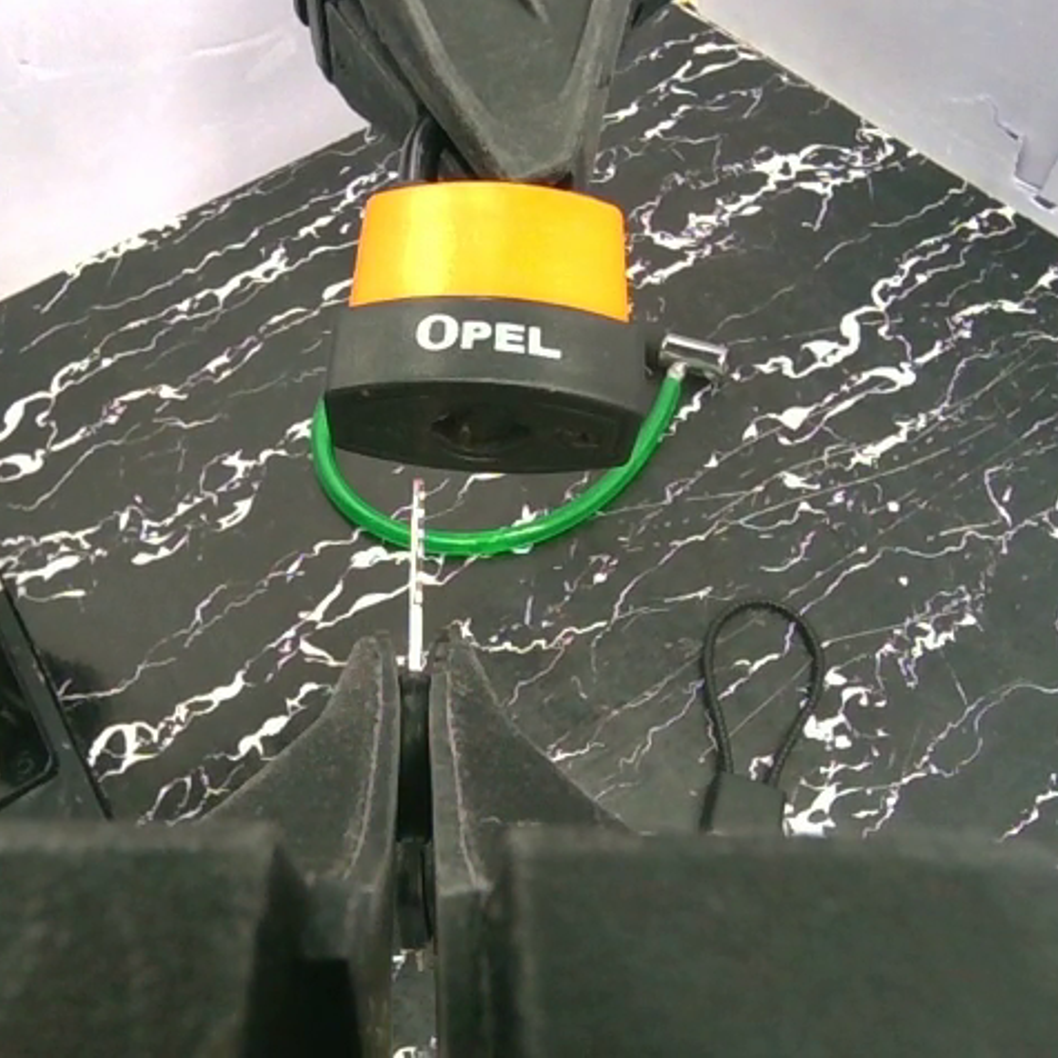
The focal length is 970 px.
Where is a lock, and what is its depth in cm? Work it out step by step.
Position in the image: (490, 378)
Edge pixels: (353, 278), (643, 338)
Span in the image = √((643 - 353)² + (338 - 278)²) = 296 px
True span ≈ 4.4 cm
Distance = focal length × true span / span in the image = 970 × 4.4 / 296 = 14.4 cm
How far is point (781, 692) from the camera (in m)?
0.49
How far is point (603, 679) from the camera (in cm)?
50.2
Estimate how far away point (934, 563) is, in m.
0.52
